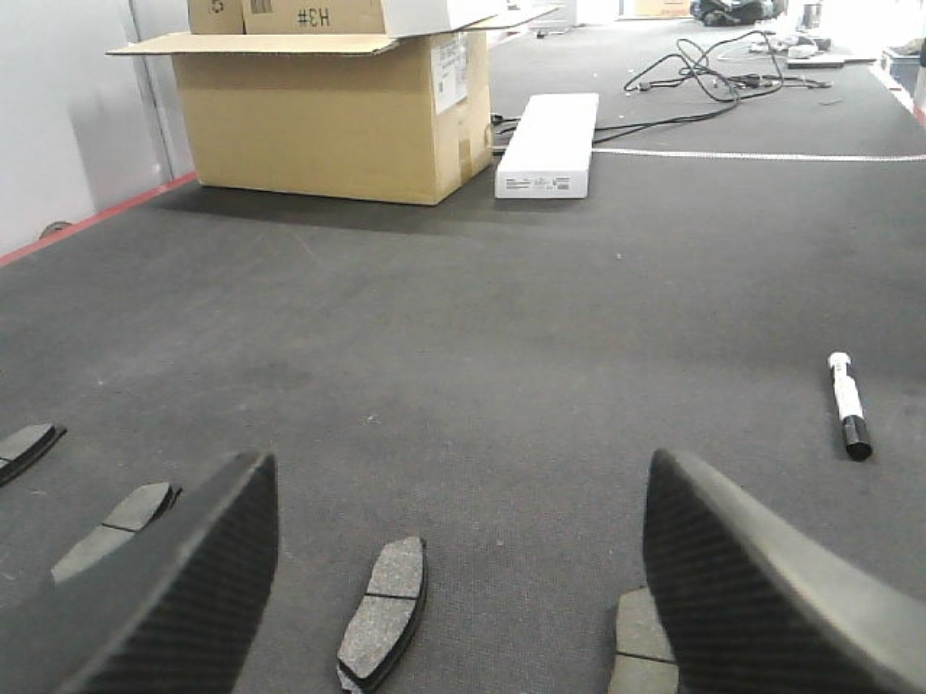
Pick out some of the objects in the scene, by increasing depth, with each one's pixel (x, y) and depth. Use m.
gray stone: [640, 632]; 0.399 m
gray stone: [378, 625]; 0.417 m
gray stone: [398, 570]; 0.453 m
black and white marker: [855, 434]; 0.538 m
gray stone: [12, 447]; 0.587 m
brown cardboard box: [369, 116]; 1.062 m
white box: [547, 155]; 1.135 m
black cable: [729, 93]; 1.697 m

